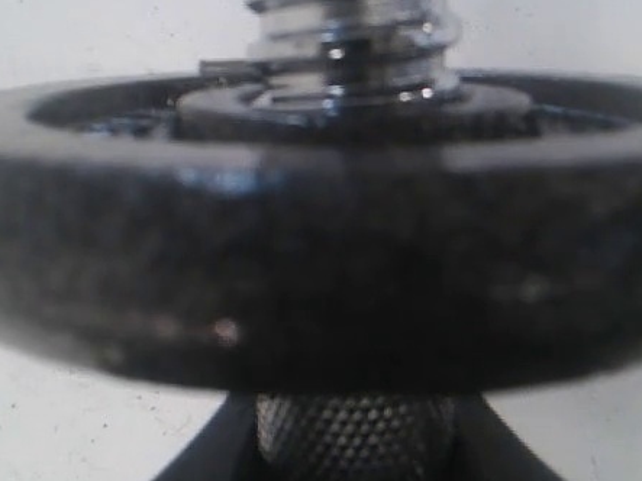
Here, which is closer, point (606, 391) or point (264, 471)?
point (264, 471)

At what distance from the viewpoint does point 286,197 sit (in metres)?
0.065

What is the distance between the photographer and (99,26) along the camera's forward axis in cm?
18.7

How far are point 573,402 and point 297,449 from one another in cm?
10.1

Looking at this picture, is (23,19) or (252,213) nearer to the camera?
(252,213)

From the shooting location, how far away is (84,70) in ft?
0.613

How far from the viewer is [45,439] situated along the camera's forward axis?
181 millimetres

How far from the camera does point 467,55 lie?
17.3 cm

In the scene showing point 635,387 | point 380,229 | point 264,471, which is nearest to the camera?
point 380,229

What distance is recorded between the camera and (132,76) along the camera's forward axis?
0.185 m

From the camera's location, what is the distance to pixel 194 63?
0.183 metres

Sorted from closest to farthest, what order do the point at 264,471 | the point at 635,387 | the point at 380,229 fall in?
the point at 380,229 < the point at 264,471 < the point at 635,387

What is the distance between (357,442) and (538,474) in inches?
0.83

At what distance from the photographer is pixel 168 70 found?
0.603 ft

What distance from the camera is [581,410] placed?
0.162m

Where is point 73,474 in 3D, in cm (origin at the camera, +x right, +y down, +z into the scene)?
(-6.0, 5.7, 17.9)

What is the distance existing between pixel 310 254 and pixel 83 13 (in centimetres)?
15.0

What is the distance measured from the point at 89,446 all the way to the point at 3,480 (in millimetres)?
24

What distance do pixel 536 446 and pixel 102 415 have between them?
10.4 cm

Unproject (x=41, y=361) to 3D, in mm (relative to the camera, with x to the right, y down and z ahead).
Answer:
(-67, 29, 174)

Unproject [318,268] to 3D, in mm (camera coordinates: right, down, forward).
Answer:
(0, 3, 65)
